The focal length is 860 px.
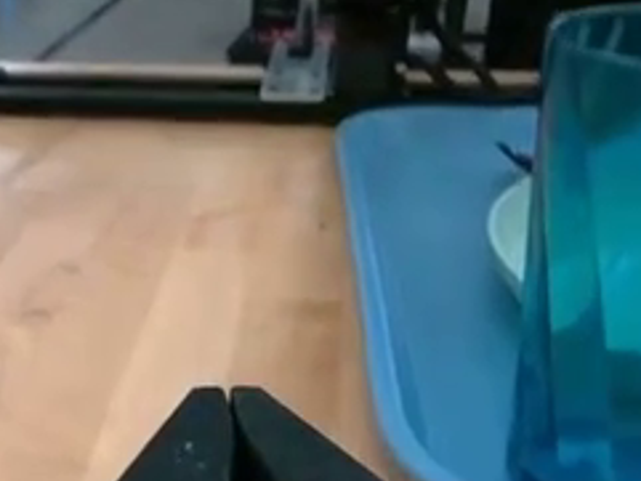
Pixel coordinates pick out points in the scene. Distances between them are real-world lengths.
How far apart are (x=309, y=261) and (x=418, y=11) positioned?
0.282 m

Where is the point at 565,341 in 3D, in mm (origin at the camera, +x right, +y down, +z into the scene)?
(73, 32, 287)

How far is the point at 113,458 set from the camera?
32.0 centimetres

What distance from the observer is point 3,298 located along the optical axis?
1.393 ft

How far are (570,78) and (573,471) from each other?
133 mm

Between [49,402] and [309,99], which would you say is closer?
[49,402]

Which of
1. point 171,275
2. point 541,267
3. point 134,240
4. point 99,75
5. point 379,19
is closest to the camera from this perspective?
point 541,267

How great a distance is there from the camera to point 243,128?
2.246ft

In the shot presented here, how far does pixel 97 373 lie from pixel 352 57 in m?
0.395

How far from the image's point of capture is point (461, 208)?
1.796 ft

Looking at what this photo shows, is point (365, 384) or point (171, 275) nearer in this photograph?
point (365, 384)

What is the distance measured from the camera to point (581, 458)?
0.302 m

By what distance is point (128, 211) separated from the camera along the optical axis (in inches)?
20.93

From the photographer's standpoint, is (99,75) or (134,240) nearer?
(134,240)

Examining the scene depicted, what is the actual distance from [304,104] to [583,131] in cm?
45.1

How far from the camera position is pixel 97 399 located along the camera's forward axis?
353mm

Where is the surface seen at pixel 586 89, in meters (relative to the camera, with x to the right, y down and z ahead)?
(0.068, -0.039, 0.248)

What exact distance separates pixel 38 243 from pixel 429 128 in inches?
11.98

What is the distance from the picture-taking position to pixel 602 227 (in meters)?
0.261

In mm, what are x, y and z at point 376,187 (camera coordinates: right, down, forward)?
(32, -33, 569)

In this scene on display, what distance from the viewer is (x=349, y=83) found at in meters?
0.697

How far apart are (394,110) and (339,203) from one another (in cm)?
13.5

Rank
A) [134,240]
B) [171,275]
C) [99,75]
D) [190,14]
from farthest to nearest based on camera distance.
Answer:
[190,14]
[99,75]
[134,240]
[171,275]
